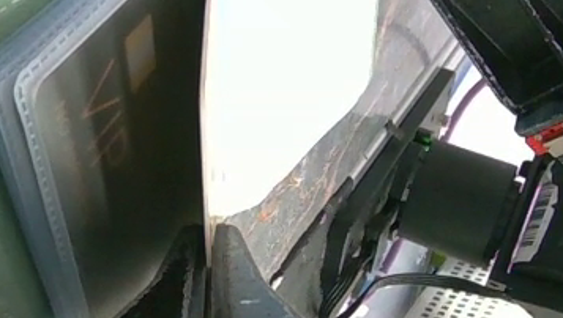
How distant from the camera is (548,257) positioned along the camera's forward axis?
1.135ft

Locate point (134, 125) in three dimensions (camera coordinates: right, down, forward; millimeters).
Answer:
(-27, -6, 122)

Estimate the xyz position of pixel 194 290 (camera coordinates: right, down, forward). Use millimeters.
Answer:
(-13, 20, 102)

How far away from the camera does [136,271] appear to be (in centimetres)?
13.9

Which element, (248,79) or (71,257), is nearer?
(71,257)

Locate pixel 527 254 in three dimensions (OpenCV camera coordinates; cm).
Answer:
(12.2, 4.8, 35.5)

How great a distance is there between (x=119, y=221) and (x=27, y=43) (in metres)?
0.04

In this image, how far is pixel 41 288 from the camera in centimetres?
11.5

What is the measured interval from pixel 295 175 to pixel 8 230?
15.6 cm

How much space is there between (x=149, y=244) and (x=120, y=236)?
0.041 ft

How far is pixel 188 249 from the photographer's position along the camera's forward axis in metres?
0.12

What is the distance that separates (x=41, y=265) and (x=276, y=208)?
0.14m

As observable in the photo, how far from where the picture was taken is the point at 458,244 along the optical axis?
38.3 centimetres

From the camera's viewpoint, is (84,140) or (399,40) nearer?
(84,140)

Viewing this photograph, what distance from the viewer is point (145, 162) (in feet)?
0.43

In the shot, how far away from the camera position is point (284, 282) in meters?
0.29

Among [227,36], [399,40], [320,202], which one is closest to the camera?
[227,36]

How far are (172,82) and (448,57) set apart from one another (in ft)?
1.23

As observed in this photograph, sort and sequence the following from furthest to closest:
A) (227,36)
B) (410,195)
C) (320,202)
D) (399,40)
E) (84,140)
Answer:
(410,195), (399,40), (320,202), (227,36), (84,140)

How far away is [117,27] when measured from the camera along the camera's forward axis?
10.8 cm

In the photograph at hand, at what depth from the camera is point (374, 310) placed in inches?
22.27

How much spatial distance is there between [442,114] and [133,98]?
383 mm

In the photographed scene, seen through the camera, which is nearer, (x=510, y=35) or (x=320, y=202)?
(x=510, y=35)
